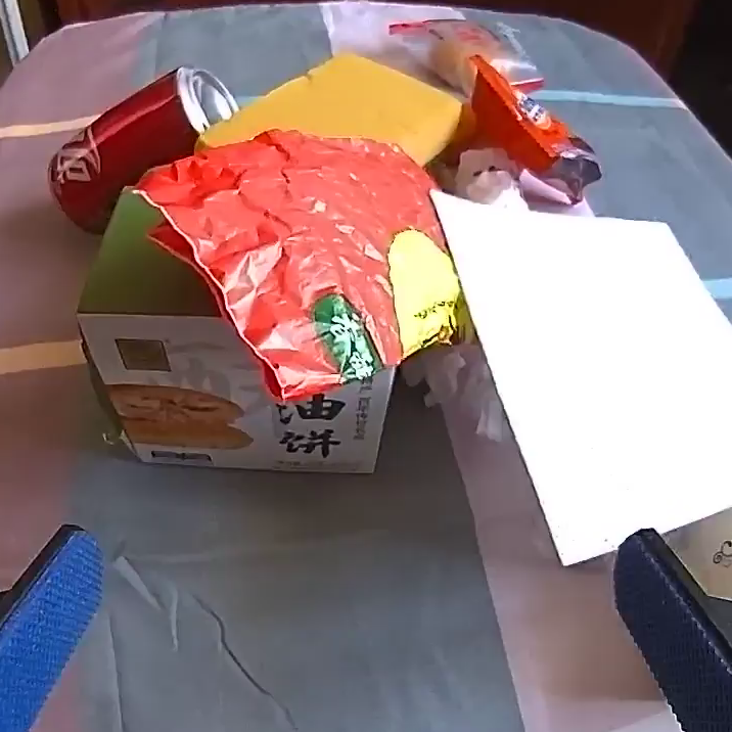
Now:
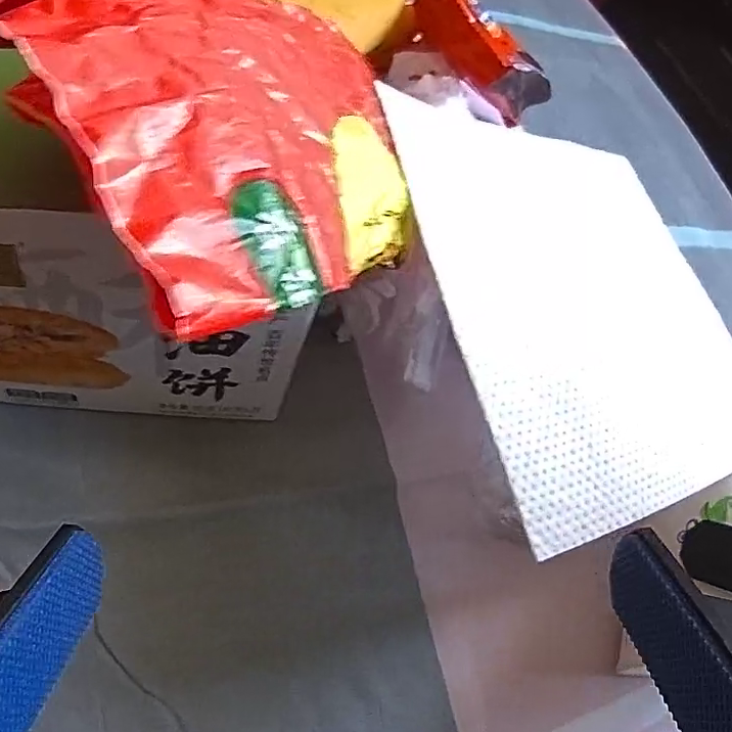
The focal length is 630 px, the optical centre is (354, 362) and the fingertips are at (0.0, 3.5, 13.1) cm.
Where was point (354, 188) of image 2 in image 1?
[404, 292]
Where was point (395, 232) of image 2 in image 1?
[449, 317]
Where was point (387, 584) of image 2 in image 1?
[465, 603]
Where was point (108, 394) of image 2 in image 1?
[236, 453]
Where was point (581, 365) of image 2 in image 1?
[609, 411]
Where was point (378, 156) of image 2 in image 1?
[431, 260]
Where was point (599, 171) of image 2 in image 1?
[639, 240]
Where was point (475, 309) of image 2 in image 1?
[516, 372]
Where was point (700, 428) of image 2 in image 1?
[728, 460]
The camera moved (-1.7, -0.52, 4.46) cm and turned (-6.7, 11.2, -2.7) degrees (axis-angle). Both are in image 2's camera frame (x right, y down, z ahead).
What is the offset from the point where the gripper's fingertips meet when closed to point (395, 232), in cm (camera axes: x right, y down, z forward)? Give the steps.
Same point in image 1: (449, 317)
Lens distortion: small
Corrected for the turn = (449, 317) rotated by (6.7, -11.2, 2.7) degrees = (329, 244)
Shift in x = 329 − 395 = -66 px
Pixels from centre = 329 − 354 = -25 px
Depth = (focal length × move right − pixels from centre × move ahead) ÷ shift = (630 × (-1.7) − (-25) × 4.46) ÷ (-66) = (-1071 − (-111.5)) ÷ (-66) = -959.5 ÷ (-66) = 14.5 cm
Right of the camera = (x − centre x) × depth ÷ focal length = (395 − 354) × 14.5 ÷ 630 = 0.9 cm
Down from the camera = (y − centre y) × depth ÷ focal length = (232 − 362) × 14.5 ÷ 630 = -3.0 cm
Offset = (right, down, depth) − fingertips = (0.9, -3.0, 14.5) − (0.0, 3.5, 13.1) = (0.9, -6.5, 1.4) cm
Between the fingers? no
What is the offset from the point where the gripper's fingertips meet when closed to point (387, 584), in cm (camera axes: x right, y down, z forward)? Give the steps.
Same point in image 1: (465, 603)
Lens distortion: too large to triangulate
Depth by eye ≈ 18.9 cm
Right of the camera ≈ 1.0 cm
Down from the camera ≈ 7.0 cm
Offset = (right, down, depth) − fingertips = (1.0, 7.0, 18.9) − (0.0, 3.5, 13.1) = (1.0, 3.5, 5.8) cm
Between the fingers? no
